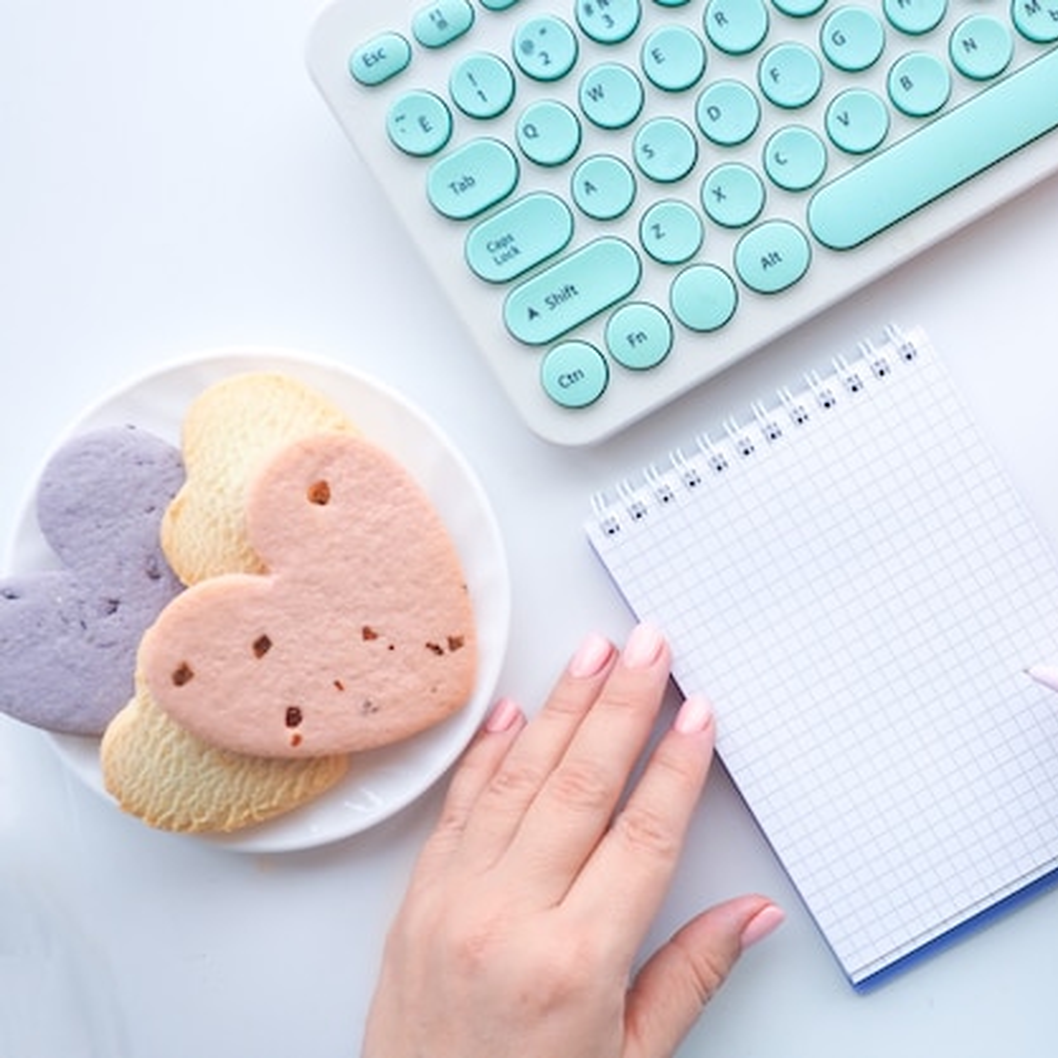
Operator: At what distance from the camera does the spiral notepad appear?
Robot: About 57.2 cm.
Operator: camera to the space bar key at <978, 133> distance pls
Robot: About 55.1 cm.
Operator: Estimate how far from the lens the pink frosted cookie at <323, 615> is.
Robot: About 54.3 cm.
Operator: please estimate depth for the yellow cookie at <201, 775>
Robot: About 55.0 cm.
